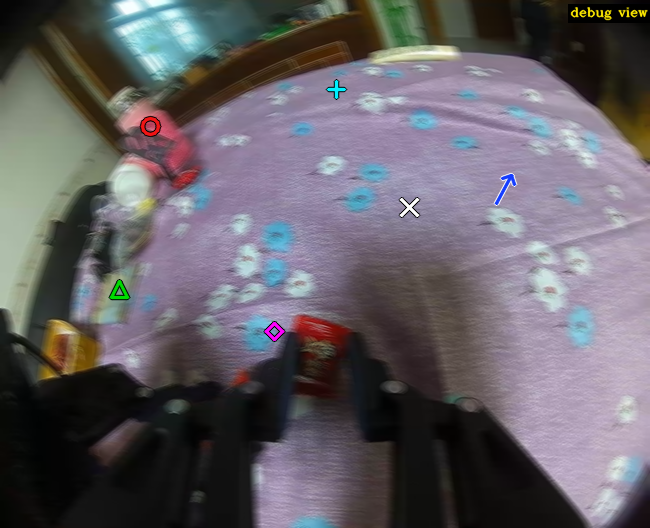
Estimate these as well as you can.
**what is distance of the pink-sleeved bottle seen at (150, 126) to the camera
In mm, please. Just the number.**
264

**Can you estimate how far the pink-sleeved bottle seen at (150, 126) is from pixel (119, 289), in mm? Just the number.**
247

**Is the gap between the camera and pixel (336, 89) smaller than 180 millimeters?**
No

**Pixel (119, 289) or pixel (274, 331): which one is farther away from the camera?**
pixel (119, 289)

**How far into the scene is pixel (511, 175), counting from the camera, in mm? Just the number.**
133

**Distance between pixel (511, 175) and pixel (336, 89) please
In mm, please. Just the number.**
245

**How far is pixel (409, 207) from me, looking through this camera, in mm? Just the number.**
153

